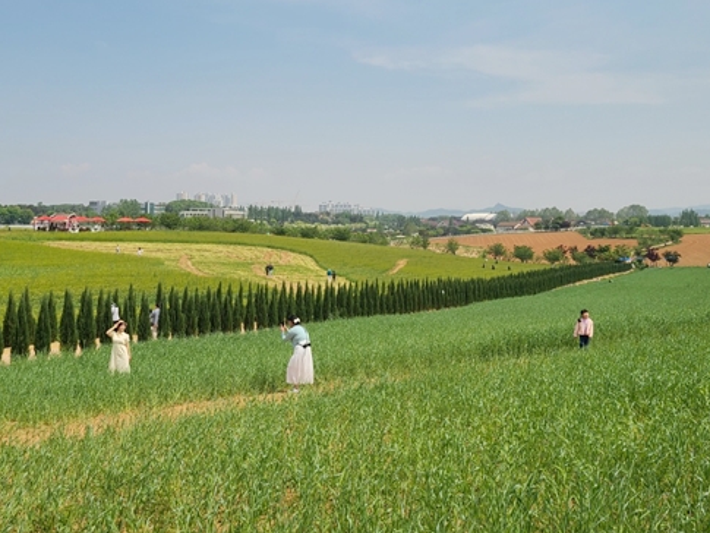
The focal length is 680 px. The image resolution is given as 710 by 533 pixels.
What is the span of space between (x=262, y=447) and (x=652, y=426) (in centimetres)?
471

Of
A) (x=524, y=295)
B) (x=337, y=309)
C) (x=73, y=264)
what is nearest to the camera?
(x=337, y=309)

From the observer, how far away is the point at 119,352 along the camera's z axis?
1530 centimetres

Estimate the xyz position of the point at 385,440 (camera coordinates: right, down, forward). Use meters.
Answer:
(0.35, 2.09, 8.37)

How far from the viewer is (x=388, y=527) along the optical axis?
538cm

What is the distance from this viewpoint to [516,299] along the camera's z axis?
55511mm

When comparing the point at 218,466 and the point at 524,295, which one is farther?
the point at 524,295

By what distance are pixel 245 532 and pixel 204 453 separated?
228cm

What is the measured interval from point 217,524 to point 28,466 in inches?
95.7

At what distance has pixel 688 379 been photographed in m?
12.0

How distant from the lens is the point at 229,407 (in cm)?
1109

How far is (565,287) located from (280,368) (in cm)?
5984

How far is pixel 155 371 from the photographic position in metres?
15.3

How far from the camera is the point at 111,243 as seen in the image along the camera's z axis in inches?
2958

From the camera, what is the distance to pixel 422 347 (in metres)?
20.1

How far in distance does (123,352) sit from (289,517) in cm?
1084

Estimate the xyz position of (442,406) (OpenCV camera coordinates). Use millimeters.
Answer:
(1278, 2074, 10392)

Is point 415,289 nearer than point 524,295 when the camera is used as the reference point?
Yes

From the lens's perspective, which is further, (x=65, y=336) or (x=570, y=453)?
(x=65, y=336)

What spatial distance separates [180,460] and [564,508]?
3.70 metres

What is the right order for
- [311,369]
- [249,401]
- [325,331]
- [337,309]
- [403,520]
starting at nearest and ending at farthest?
[403,520], [249,401], [311,369], [325,331], [337,309]

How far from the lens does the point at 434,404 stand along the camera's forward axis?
1041cm

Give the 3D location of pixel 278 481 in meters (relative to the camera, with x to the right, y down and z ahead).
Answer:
(-0.72, 1.98, 6.33)
